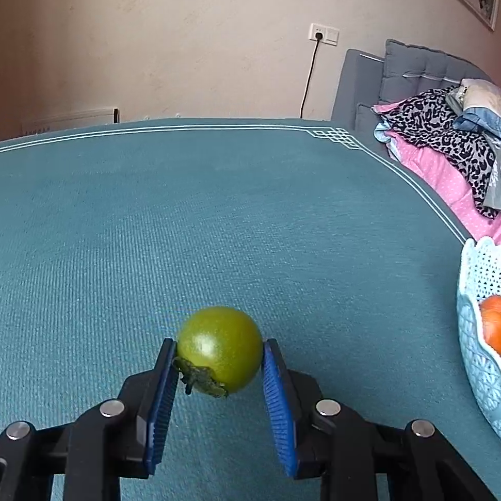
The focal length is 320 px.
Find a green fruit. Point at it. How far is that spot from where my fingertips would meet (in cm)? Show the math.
Where the fingertips would meet: at (217, 352), depth: about 13.1 cm
Green fruit: at (219, 351), depth: about 10.6 cm
Ahead = object depth - fingertip depth = 10.6 - 13.1 = -2.5 cm
Right of the fingertips: about 0.1 cm
Down from the fingertips: about -0.7 cm
Distance = sqrt(ahead^2 + right^2 + down^2) = sqrt((-2.5)^2 + 0.1^2 + (-0.7)^2) = 2.6 cm
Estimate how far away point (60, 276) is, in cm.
19.0
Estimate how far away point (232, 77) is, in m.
1.243
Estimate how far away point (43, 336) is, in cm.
15.8
